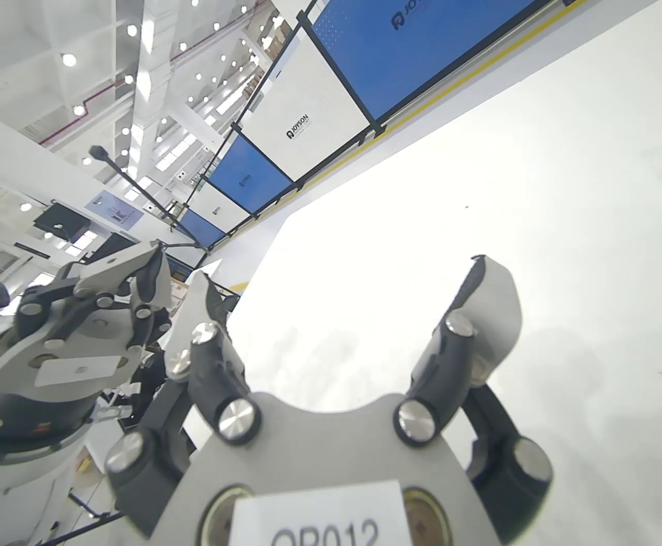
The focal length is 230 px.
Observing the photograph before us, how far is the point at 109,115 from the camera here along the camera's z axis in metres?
3.92

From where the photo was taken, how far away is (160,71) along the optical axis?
4.02 m

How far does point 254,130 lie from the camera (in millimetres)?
2298

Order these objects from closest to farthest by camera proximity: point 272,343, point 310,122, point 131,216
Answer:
point 272,343 < point 310,122 < point 131,216

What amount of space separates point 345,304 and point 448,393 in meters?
0.27

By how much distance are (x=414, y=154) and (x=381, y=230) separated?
173mm

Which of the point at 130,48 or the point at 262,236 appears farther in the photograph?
the point at 130,48

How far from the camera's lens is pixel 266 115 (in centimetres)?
215.5

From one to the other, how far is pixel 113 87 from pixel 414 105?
5072mm

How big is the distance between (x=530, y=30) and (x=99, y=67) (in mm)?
5462

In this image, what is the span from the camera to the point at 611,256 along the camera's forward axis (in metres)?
0.16

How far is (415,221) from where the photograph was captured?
32.4 centimetres

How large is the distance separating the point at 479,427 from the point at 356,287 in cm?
25.9

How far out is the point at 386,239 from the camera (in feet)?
1.14

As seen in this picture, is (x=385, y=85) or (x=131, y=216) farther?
(x=131, y=216)

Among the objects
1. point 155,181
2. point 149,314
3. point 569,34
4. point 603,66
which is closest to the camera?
point 149,314

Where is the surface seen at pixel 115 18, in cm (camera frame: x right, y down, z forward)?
(-322.4, -332.9, 316.5)

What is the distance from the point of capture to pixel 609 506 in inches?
4.22

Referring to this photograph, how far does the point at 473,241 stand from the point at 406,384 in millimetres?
158

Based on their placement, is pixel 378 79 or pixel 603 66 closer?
pixel 603 66

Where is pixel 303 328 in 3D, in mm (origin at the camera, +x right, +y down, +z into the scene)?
(-67, 112, 360)

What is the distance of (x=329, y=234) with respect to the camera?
0.47 metres

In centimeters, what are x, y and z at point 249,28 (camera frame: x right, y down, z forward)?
(-202.2, -478.1, 482.2)
